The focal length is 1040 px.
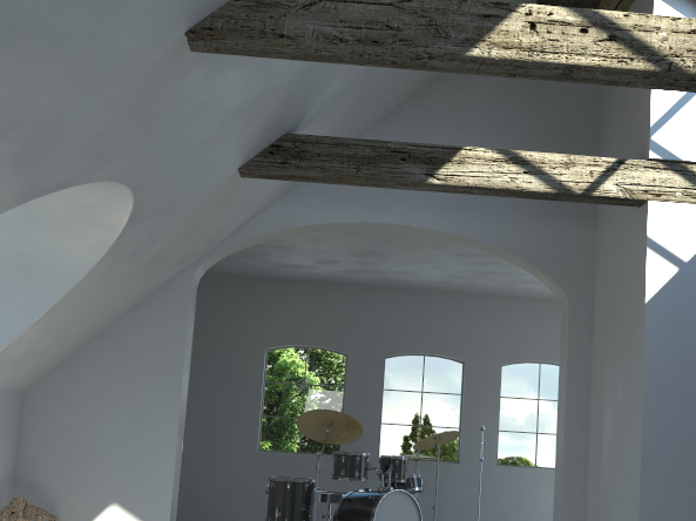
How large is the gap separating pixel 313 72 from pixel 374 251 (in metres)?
4.80

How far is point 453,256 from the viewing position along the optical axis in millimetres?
10042

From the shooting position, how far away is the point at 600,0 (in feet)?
22.4

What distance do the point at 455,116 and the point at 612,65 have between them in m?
3.35

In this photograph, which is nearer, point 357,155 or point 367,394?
point 357,155

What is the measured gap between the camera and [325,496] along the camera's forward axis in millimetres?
10349

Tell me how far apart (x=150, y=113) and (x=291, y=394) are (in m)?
8.08

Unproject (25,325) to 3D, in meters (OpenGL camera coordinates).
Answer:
(-1.76, -0.36, -5.82)

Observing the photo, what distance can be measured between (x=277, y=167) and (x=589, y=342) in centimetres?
256

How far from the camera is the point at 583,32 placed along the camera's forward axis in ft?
13.2

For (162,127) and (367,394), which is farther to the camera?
(367,394)

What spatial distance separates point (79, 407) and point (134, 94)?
11.0 feet

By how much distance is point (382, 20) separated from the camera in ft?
13.1

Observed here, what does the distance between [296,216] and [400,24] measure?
10.8 feet

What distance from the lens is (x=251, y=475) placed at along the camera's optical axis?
39.1ft

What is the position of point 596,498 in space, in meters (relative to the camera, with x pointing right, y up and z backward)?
(1.60, -1.53, -6.58)

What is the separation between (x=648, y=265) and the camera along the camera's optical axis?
230 inches

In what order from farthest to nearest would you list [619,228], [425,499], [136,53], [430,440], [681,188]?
[425,499] > [430,440] > [619,228] > [681,188] > [136,53]

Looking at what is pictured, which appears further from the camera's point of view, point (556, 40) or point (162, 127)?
point (162, 127)

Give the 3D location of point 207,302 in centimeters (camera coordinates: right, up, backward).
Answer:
(-164, -49, -1228)

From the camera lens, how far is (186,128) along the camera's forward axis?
4.86 metres

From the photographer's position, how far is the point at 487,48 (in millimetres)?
3988

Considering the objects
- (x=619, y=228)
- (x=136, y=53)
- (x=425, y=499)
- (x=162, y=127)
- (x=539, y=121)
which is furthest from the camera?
(x=425, y=499)
